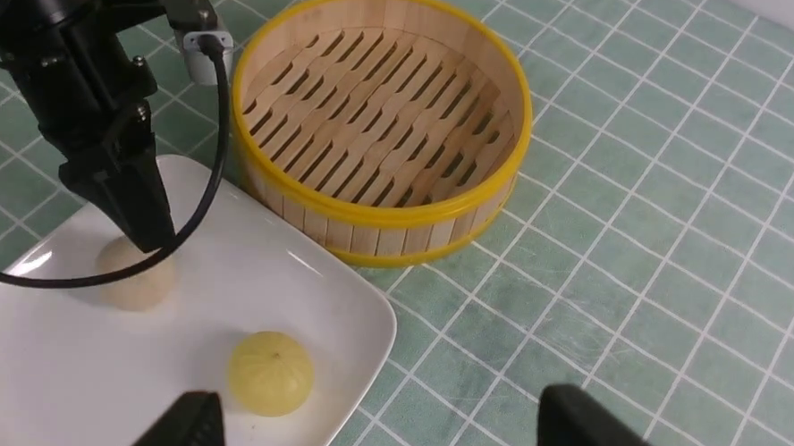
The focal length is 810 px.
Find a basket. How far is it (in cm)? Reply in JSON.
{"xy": [383, 100], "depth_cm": 64.7}
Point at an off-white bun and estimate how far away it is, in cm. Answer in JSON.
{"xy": [132, 294], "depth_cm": 56.3}
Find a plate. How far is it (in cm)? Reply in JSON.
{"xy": [53, 370], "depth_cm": 53.4}
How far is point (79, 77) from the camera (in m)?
0.423
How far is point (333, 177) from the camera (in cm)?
60.1
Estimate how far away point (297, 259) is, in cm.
58.1
